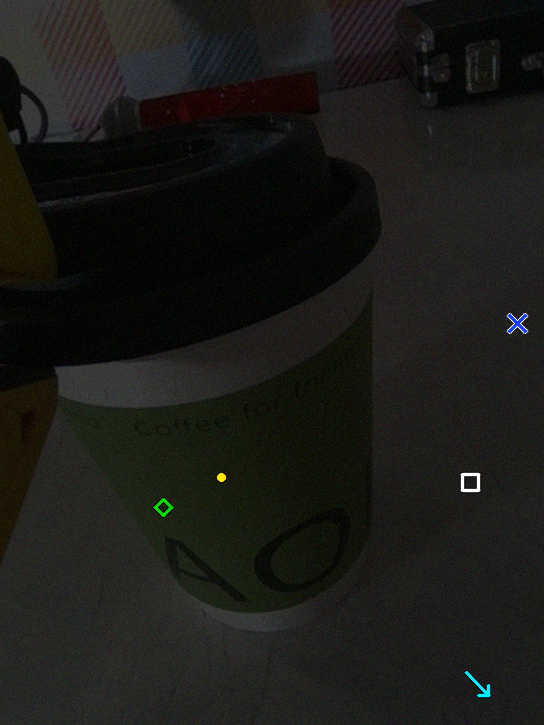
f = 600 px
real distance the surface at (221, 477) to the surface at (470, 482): 11 centimeters
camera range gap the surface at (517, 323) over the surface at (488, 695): 11 centimeters
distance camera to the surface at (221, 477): 12 centimeters
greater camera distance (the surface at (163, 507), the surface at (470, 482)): the surface at (470, 482)
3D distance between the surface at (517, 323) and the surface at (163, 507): 19 centimeters
